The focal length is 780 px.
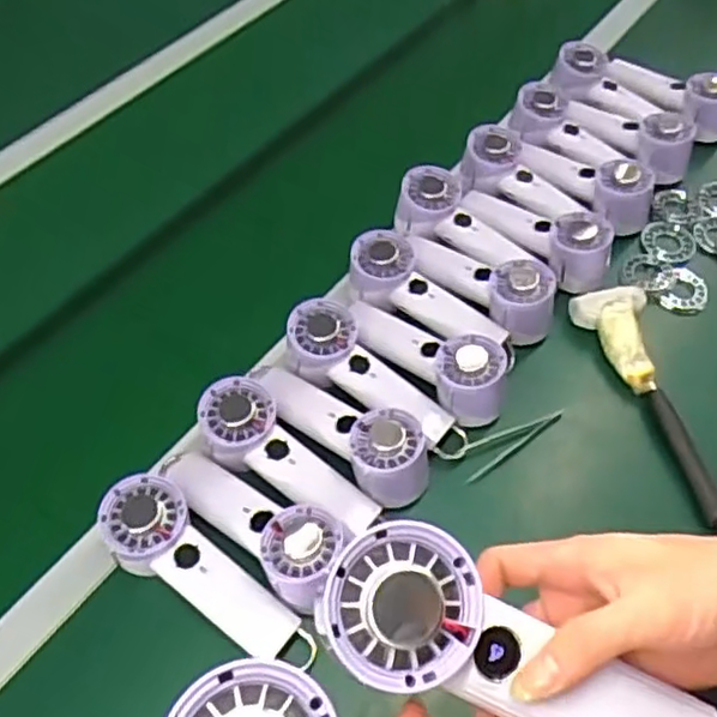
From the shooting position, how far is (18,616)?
696 millimetres

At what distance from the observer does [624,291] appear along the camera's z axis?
2.584 feet

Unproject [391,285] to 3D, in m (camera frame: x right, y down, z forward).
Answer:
(0.033, -0.072, 0.767)

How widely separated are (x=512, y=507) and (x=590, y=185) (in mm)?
392

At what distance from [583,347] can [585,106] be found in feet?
1.26

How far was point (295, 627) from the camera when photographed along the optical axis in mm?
609

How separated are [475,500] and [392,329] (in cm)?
18.1

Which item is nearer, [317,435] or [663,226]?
[317,435]

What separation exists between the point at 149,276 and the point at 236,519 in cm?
160.7

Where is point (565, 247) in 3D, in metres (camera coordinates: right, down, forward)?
(0.218, -0.117, 0.801)

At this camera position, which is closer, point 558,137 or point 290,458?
point 290,458

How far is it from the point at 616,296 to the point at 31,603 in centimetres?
61.9

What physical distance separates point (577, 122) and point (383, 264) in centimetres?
38.4

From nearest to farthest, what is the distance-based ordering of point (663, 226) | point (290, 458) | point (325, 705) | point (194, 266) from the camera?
point (325, 705), point (290, 458), point (663, 226), point (194, 266)

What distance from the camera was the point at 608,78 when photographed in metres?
1.01

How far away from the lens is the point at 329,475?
0.67 metres

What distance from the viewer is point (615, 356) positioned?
2.510 ft

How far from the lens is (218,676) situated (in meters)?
0.29

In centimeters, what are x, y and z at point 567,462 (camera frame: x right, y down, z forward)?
(19.8, 9.8, 72.4)

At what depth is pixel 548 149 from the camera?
37.06 inches

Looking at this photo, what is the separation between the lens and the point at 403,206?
85.3cm

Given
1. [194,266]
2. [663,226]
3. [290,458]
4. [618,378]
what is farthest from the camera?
[194,266]

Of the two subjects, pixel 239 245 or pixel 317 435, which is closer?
pixel 317 435
